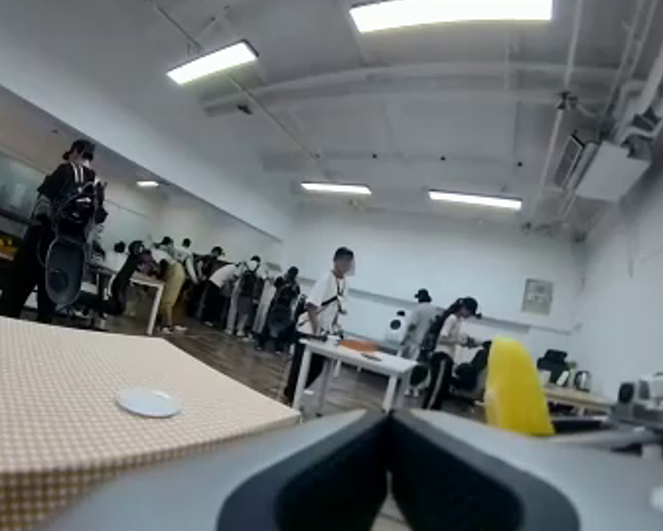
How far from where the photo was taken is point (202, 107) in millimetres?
4171

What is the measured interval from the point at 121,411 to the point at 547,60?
3.387 metres

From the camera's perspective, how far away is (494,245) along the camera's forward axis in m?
4.371

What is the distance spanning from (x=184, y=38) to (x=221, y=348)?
4.141m

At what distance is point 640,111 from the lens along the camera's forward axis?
119.5cm

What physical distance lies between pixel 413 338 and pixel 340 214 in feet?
8.890

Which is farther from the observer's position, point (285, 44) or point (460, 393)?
point (460, 393)

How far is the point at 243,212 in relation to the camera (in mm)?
5315

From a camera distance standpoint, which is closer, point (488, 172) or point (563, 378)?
point (563, 378)

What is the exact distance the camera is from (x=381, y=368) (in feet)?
6.773

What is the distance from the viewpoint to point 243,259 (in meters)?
6.156

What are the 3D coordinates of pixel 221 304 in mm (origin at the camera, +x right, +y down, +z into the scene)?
(-2155, 771, 5775)

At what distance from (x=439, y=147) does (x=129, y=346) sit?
379.4 cm

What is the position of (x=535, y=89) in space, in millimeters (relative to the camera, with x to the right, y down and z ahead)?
(1783, -1604, 2045)

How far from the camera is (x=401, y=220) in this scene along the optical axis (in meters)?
5.096

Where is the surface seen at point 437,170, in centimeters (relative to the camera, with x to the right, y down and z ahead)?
(151.4, -139.5, 402.9)

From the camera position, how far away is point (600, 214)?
122.65 inches

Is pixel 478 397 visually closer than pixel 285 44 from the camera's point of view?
No

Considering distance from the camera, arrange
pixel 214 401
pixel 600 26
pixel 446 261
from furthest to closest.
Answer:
1. pixel 446 261
2. pixel 600 26
3. pixel 214 401

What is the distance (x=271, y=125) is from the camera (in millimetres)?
4296

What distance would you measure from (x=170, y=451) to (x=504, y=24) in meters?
3.131

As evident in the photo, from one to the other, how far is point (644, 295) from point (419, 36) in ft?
10.440

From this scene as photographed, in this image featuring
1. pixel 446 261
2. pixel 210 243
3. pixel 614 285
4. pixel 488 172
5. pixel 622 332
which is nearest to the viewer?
pixel 622 332
